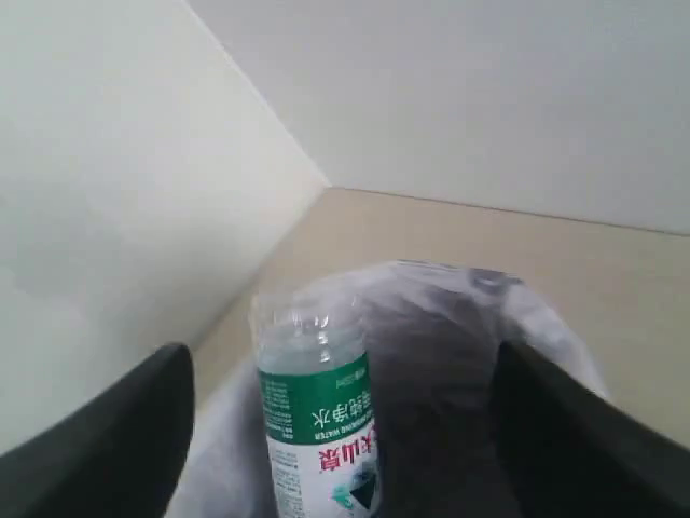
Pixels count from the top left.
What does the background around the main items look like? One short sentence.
It's a plain tan surface with pale white-grey areas behind and to the left.
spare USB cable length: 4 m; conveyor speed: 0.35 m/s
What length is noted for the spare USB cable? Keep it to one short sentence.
The spare USB cable is noted as 4 m long.
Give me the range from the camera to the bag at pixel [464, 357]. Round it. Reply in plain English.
By my estimate, the bag at pixel [464, 357] is 0.35m from the camera.
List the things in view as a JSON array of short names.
["water bottle", "bin liner or plastic bag", "dark gripper fingers", "tan surface", "white wall-like surfaces"]
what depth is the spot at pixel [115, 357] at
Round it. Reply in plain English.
The distance between the lens and the spot at pixel [115, 357] is 0.74m.
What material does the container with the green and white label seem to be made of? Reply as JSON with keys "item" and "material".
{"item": "bottle", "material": "clear plastic"}
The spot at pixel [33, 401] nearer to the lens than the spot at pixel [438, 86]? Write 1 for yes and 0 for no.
0
